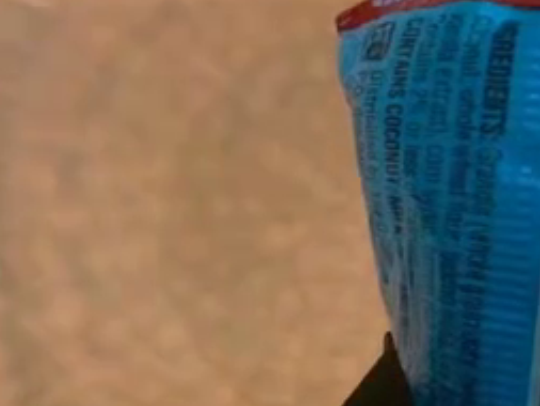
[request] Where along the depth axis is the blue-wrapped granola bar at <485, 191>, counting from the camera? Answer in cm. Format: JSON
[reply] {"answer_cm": 6.3}
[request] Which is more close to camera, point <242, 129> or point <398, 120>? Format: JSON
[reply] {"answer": "point <398, 120>"}
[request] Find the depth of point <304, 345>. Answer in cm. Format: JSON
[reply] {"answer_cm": 24.7}
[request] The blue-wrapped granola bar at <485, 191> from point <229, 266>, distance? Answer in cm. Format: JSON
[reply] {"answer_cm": 18.2}
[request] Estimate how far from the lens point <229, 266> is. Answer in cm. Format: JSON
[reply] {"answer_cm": 24.0}
